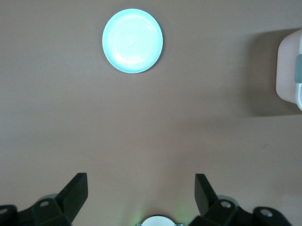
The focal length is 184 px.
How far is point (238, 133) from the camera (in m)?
0.606
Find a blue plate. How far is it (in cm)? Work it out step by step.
Pixel: (132, 41)
Endpoints: (102, 41), (163, 41)
Size in pixels = 163 − 102 = 61 px
True size ≈ 18.6 cm
Depth = focal length × true size ÷ size in pixels = 184 × 18.6 ÷ 61 = 56.1 cm
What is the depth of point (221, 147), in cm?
62.0
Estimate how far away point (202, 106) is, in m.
0.595
